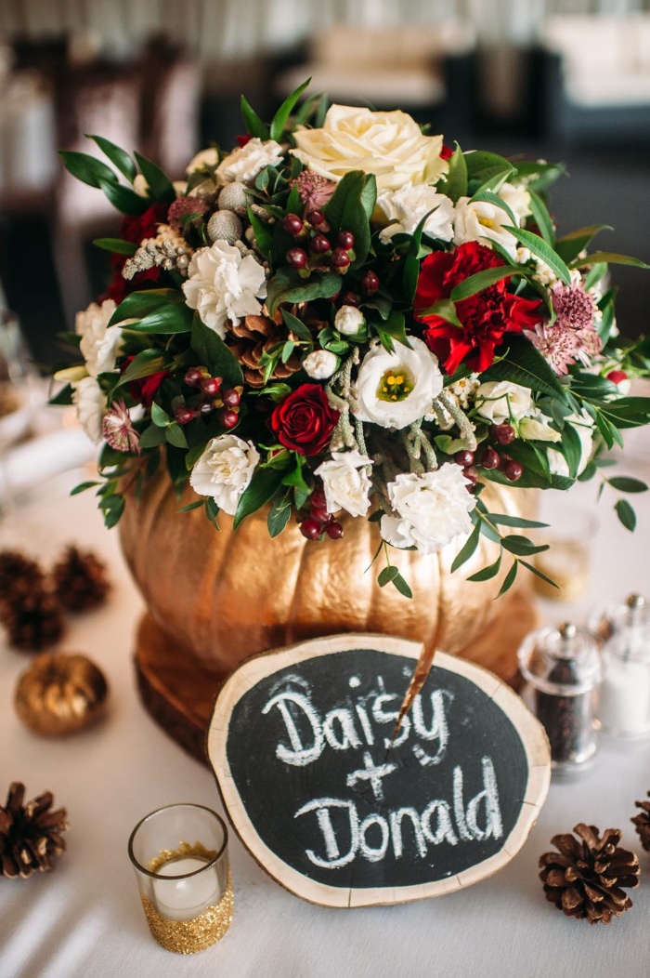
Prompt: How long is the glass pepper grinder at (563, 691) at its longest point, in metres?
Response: 0.086 metres

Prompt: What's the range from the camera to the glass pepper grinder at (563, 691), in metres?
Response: 0.774 metres

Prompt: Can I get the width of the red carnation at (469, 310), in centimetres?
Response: 6.2 centimetres

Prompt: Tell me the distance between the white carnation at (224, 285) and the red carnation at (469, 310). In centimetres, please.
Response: 12.7 centimetres

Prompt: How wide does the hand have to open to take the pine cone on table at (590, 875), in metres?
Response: 0.053 metres

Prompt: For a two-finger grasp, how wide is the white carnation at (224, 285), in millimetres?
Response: 50 millimetres

